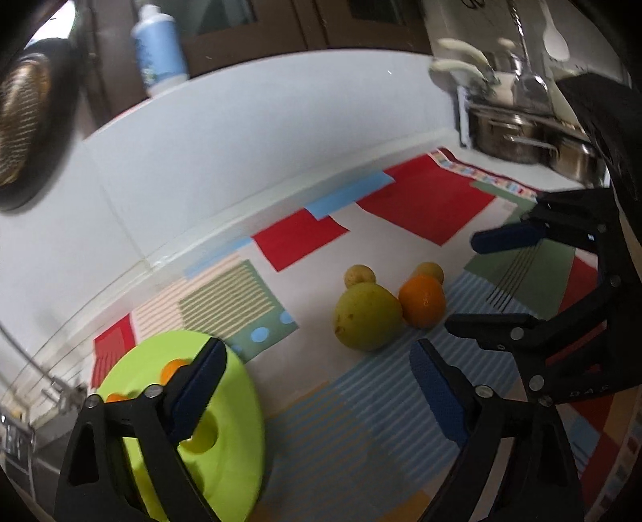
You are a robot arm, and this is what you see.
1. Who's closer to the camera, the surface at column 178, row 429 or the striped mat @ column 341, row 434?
The surface at column 178, row 429
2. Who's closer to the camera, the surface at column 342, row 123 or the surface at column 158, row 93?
The surface at column 158, row 93
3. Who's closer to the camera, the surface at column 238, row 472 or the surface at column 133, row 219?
The surface at column 238, row 472
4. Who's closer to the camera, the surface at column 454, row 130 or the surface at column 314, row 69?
The surface at column 314, row 69
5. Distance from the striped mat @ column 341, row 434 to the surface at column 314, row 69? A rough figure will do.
About 428 millimeters
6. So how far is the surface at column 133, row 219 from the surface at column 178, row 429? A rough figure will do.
About 293 millimeters
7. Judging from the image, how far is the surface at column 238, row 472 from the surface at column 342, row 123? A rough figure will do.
About 444 millimeters
